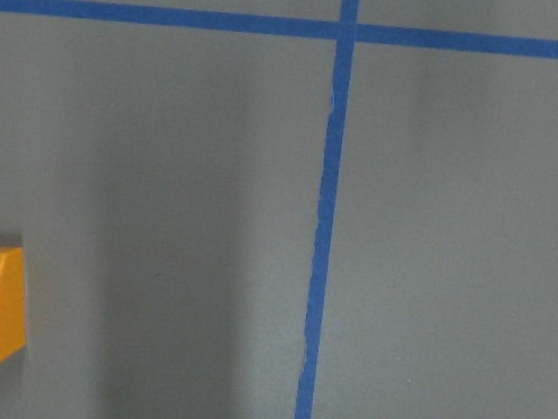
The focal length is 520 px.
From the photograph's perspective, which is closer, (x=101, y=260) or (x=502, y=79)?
(x=502, y=79)

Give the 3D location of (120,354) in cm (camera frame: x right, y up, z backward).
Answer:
(-9.9, -9.0, -32.6)

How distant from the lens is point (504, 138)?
299 millimetres

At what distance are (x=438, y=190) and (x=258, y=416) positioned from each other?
176 millimetres

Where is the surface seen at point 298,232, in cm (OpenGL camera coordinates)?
(1.2, -1.3, -31.1)

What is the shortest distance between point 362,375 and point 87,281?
0.583 ft

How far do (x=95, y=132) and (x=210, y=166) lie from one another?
0.072m

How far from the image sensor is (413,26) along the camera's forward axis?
294 mm

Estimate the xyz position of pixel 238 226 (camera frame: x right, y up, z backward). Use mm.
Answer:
(-24, -10, -312)

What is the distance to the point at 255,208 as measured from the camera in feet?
1.019

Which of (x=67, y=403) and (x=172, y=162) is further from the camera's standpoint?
(x=67, y=403)

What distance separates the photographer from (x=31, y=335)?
1.073ft

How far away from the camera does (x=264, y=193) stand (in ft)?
1.014

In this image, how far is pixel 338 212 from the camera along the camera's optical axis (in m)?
0.309

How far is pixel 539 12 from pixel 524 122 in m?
0.060

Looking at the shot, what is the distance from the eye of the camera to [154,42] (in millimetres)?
301

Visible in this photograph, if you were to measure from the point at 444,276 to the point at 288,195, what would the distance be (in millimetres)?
103

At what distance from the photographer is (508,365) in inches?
12.40

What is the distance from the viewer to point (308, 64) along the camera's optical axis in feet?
0.981

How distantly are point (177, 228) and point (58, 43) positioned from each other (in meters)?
0.130

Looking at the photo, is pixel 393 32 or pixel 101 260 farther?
pixel 101 260
